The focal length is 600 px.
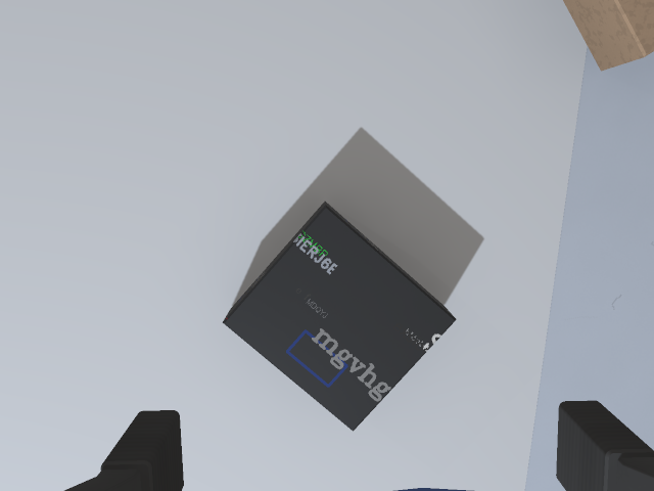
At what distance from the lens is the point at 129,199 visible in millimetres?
254

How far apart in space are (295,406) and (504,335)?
0.318 feet

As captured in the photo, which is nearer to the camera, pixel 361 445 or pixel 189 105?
pixel 189 105

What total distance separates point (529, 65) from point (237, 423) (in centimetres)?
19.7

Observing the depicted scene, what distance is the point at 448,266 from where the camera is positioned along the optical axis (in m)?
0.260

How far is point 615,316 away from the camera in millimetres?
265

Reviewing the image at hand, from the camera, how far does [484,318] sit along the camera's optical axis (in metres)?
0.263

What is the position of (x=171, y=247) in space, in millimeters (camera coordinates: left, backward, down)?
(66, -257, 1)

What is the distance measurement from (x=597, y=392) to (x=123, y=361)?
0.210 metres

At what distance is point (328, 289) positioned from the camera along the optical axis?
23.6cm

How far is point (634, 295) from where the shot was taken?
0.864ft

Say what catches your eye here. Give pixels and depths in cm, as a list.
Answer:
- box (338,317): 23.8 cm

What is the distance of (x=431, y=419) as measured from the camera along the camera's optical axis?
0.269m

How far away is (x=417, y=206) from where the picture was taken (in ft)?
0.841

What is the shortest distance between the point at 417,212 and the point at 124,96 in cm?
13.1

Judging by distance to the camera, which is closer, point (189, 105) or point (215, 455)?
point (189, 105)

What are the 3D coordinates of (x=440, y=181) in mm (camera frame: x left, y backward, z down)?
(-48, -255, -27)
